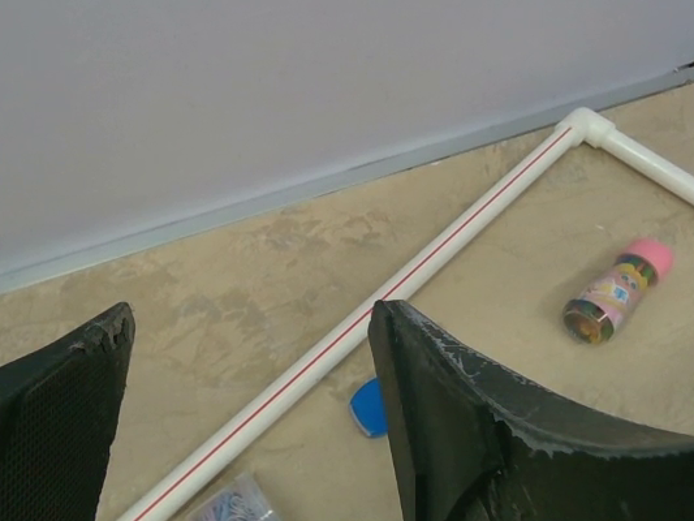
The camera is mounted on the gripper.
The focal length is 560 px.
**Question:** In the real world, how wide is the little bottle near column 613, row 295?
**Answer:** 38 mm.

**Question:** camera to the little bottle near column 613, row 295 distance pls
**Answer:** 494 mm.

